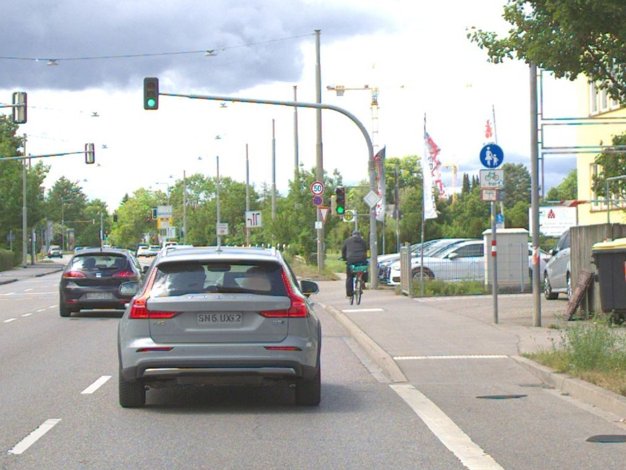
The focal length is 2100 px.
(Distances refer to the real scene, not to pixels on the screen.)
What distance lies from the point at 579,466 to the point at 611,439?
6.32 feet

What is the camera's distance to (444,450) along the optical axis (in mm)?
15200

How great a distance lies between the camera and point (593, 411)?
61.2 ft

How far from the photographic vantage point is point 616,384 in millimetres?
20382

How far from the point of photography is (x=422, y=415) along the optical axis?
59.6 feet

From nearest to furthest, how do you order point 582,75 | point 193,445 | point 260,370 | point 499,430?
point 193,445 → point 499,430 → point 260,370 → point 582,75

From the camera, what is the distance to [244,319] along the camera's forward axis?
18.1 metres

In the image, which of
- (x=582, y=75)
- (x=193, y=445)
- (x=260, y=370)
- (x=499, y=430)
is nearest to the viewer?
(x=193, y=445)

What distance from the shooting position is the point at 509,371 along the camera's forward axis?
24.1 metres

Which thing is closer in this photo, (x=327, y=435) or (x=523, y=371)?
(x=327, y=435)

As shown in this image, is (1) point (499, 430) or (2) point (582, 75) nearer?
(1) point (499, 430)

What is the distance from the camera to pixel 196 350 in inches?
704

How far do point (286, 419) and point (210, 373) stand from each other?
760 mm

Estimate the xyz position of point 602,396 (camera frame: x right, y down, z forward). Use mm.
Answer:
(2743, 1522, 19992)

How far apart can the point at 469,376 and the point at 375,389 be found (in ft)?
7.31

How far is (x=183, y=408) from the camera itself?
1824cm

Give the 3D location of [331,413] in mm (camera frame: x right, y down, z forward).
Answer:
(158, 1569, 18575)

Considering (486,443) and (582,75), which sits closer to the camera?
(486,443)

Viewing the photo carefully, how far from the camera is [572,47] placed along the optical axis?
869 inches

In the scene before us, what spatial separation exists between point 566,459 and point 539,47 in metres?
8.76

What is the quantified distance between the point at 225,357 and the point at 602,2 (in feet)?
18.7

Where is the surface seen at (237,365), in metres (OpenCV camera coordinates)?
(-0.64, 1.10, 17.84)

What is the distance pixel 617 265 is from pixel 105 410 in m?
15.2
